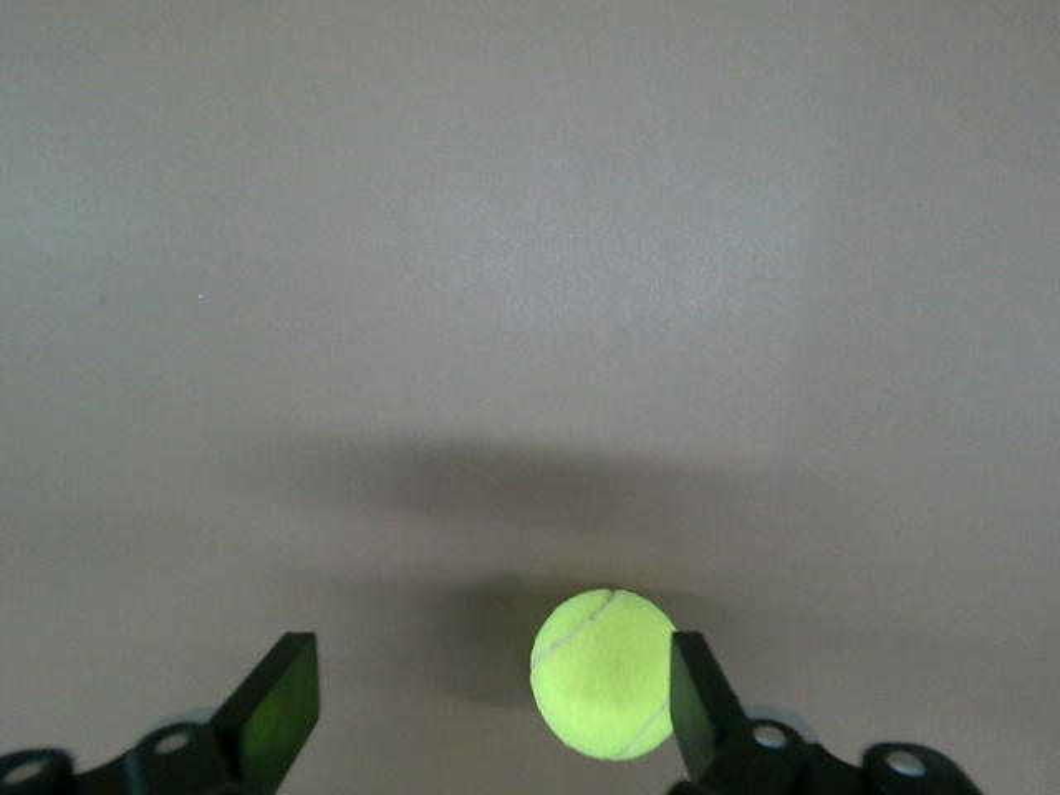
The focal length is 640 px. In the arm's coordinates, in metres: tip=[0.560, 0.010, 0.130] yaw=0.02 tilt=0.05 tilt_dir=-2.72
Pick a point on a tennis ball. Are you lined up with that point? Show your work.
Tennis ball: at (602, 646)
Where the gripper would land: (526, 511)
Error right in the image ~ 0.032 m
Error up in the image ~ -0.043 m
Image right, in the arm's axes = (cos(yaw), sin(yaw)) = (cos(0.02), sin(0.02)) = (1.000, 0.020)
Image up, in the arm's axes = (-sin(yaw), cos(yaw)) = (-0.020, 1.000)
Move = error right * image right + error up * image up = 0.032 * (1.000, 0.020) + (-0.043) * (-0.020, 1.000) = (0.033, -0.042) m
New position = tip + move = (0.560, 0.010) + (0.033, -0.042) = (0.593, -0.032) m
Distance to move = sqrt(0.033**2 + (-0.042)**2) = 0.053 m
Lined up (within 0.02 m)? 0.053 >= 0.02, so no
